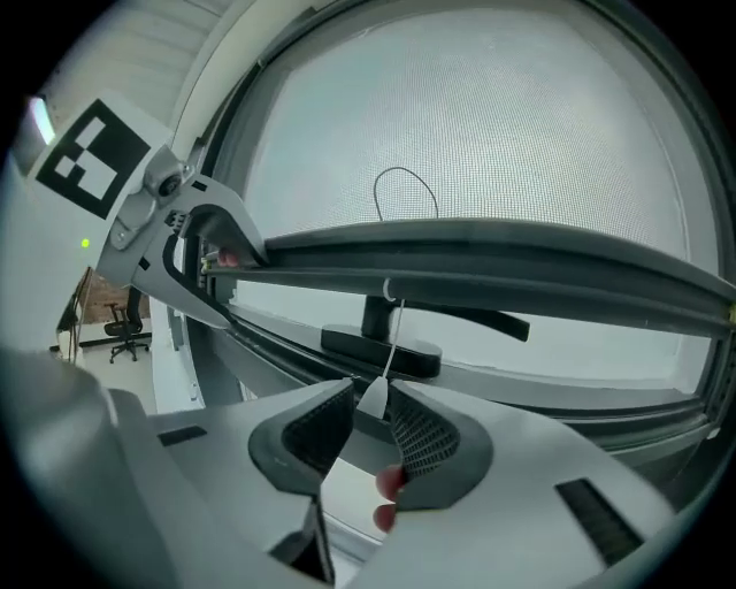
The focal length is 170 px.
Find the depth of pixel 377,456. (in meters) 0.115 meters
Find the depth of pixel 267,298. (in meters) 0.287 meters
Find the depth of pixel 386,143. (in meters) 0.170 meters
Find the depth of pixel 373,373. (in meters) 0.133 meters
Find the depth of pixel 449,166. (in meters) 0.143 meters
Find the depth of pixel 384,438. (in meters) 0.106 meters
